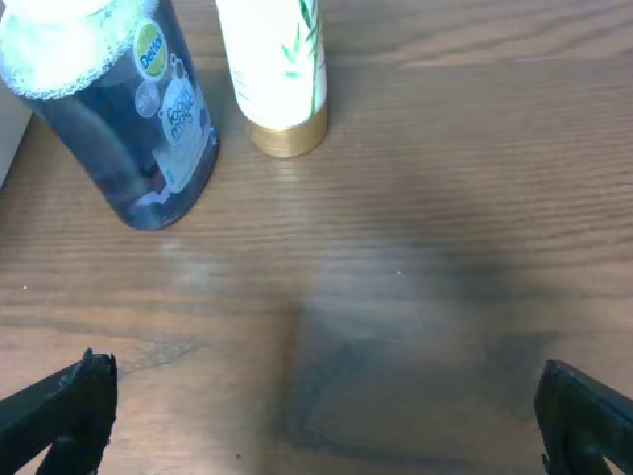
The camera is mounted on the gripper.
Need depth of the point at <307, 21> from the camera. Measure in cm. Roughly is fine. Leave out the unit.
18
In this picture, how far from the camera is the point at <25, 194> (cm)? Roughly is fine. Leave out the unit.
24
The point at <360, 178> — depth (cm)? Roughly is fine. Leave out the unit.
23
